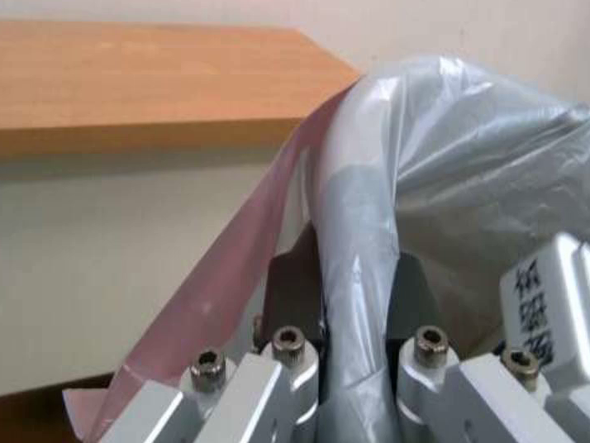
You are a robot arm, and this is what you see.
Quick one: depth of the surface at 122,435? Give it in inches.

approx. 2.9 inches

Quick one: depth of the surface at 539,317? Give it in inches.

approx. 4.7 inches

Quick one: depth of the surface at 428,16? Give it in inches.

approx. 27.9 inches

